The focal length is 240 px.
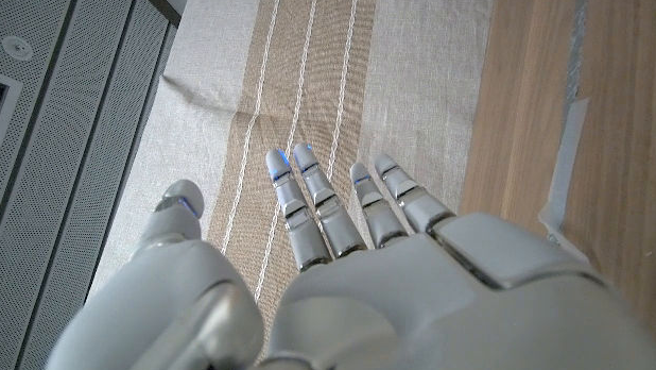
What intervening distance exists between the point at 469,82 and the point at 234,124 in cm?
55.3

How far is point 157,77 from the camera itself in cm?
132.4

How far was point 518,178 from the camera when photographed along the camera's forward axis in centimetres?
30.4

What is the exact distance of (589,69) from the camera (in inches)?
8.96

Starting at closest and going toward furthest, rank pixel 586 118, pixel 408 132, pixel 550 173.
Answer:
1. pixel 586 118
2. pixel 550 173
3. pixel 408 132

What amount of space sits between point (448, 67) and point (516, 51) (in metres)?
0.167

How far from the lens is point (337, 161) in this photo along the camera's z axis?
54.2cm

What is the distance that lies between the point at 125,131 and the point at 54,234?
0.523 m

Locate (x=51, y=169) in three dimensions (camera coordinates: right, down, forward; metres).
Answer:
(-1.172, -0.059, 0.981)

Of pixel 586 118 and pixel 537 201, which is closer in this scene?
pixel 586 118

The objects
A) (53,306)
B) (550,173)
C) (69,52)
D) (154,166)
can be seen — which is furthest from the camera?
(53,306)

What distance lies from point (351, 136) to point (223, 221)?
357 mm

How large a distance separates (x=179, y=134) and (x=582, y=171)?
29.45 inches

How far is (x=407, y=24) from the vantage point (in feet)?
1.872

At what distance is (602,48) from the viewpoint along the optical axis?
0.714 ft

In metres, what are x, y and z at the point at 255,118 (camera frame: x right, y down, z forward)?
(-0.184, -0.153, 0.596)

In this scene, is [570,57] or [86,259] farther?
[86,259]

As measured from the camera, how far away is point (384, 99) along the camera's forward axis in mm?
554

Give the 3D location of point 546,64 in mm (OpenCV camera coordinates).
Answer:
(267, -135, 298)

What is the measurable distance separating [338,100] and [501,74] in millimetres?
317

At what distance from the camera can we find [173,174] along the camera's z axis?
23.94 inches

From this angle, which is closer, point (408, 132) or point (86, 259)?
point (408, 132)

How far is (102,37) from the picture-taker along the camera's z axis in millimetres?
1080
